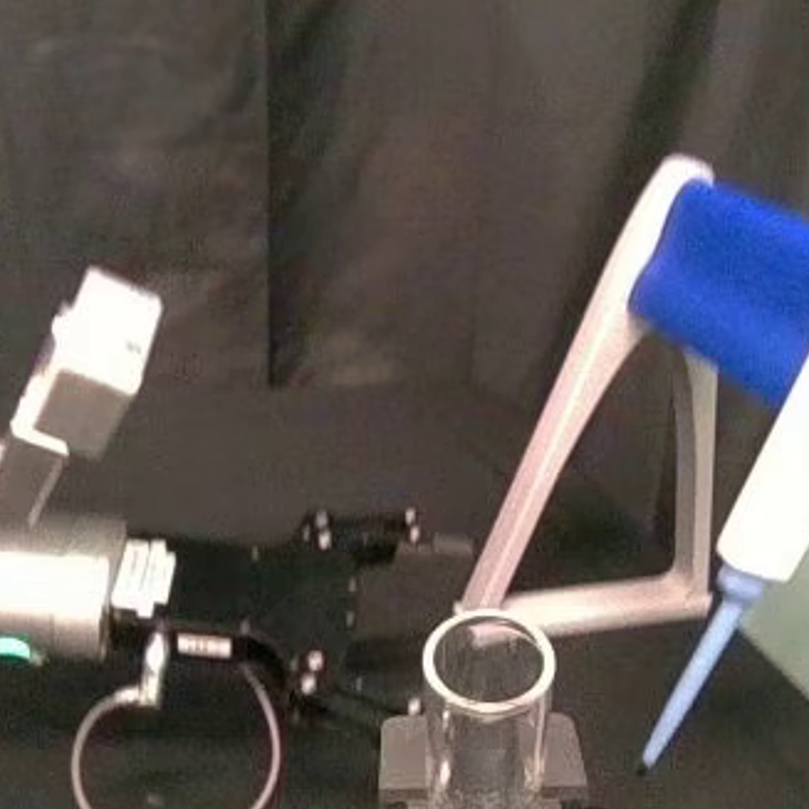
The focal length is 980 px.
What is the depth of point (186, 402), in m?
0.80
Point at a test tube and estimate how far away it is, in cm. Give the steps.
Location: (486, 661)
Opposite edges: (429, 778), (540, 778)
Size in the image = 540 - 429 = 111 px
True size ~ 1.6 cm
Depth = focal length * true size / size in the image = 980 * 1.6 / 111 = 14.1 cm
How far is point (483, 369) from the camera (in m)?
0.90
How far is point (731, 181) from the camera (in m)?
0.82
